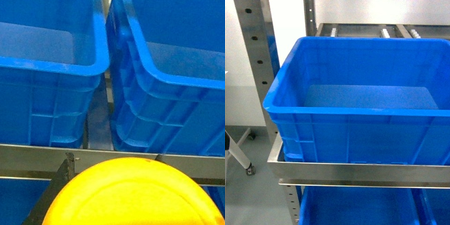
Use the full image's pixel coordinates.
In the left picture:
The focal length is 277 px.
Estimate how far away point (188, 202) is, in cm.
6.6
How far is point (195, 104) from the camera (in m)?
0.326
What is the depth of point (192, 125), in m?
0.361
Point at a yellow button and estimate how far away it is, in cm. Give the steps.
Position in the image: (136, 213)
Opposite edges: (47, 210), (219, 210)
Size in the image = 219 - 47 = 172 px
Physical size ~ 4.3 cm
Distance from the camera = focal length * physical size / size in the image = 277 * 4.3 / 172 = 6.9 cm
